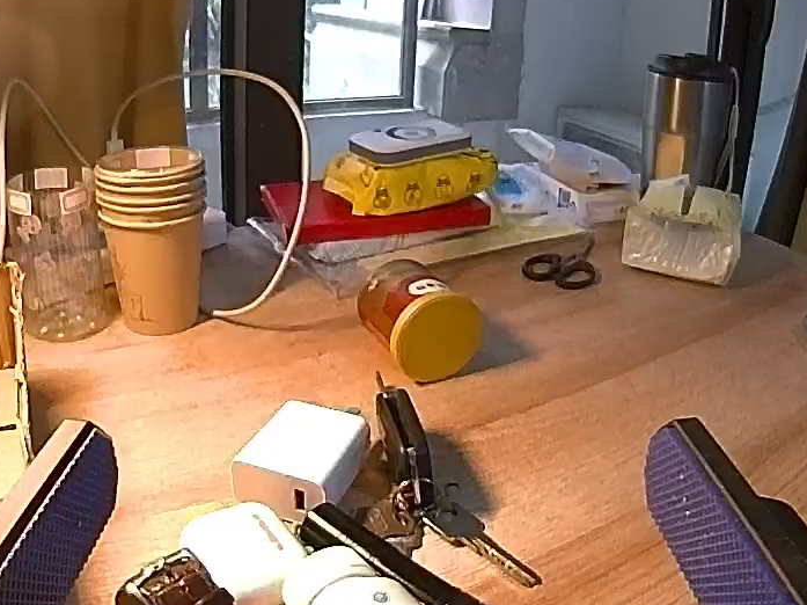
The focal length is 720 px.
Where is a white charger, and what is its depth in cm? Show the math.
Position in the image: (299, 457)
Edges: (254, 437), (354, 480)
Apparent span = √((354 − 254)² + (480 − 437)²) = 109 px
Actual span ≈ 5.0 cm
Distance from the camera = focal length × actual span / apparent span = 720 × 5.0 / 109 = 33.0 cm
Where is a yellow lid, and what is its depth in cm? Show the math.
Position in the image: (420, 318)
Edges: (402, 369), (471, 300)
Apparent span = √((471 − 402)² + (369 − 300)²) = 98 px
Actual span ≈ 5.5 cm
Distance from the camera = focal length × actual span / apparent span = 720 × 5.5 / 98 = 40.4 cm
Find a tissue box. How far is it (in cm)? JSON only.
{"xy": [681, 233], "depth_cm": 53.5}
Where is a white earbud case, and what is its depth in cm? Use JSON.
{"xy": [241, 549], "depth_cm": 25.4}
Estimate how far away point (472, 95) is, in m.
2.460
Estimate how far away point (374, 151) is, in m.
0.567
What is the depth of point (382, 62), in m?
2.546
